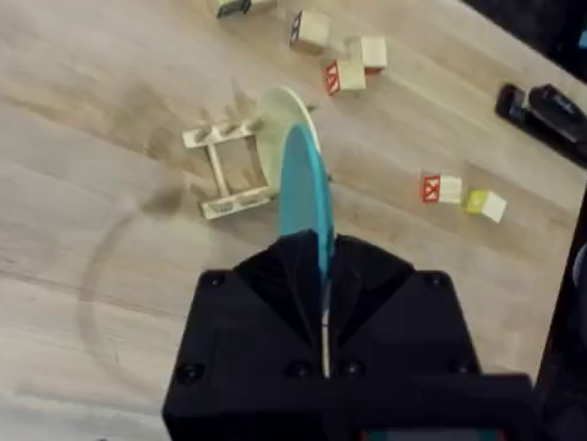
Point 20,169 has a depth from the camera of 0.39 meters.
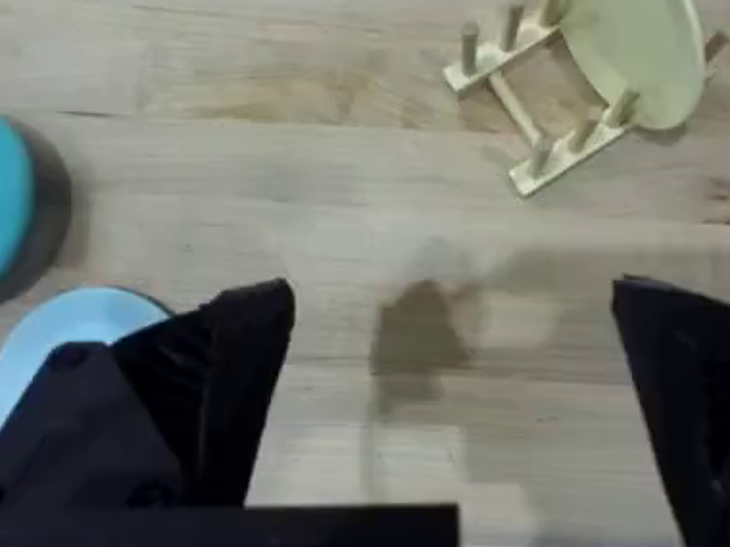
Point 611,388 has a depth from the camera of 0.37 meters.
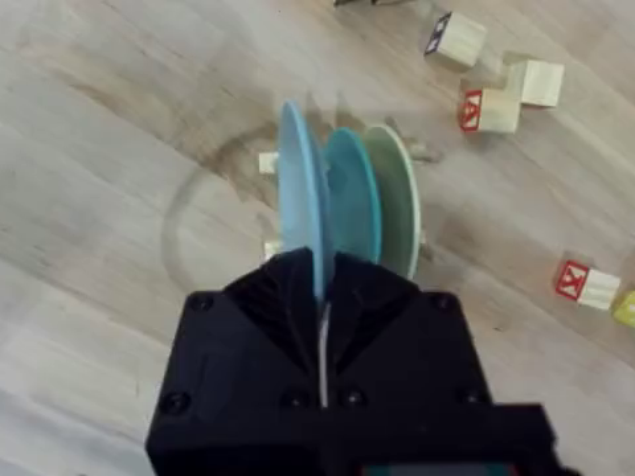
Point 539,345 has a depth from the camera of 0.43 meters.
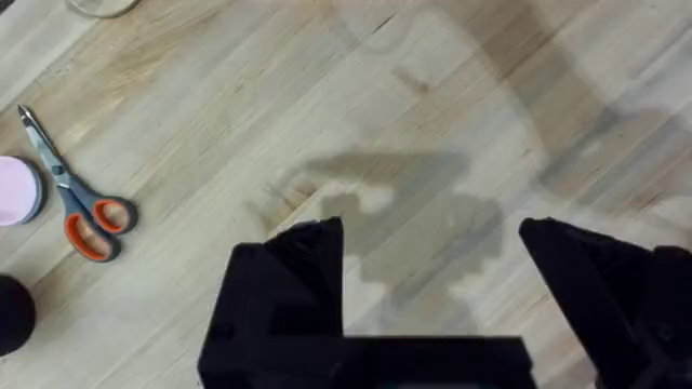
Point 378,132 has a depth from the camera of 0.44 meters.
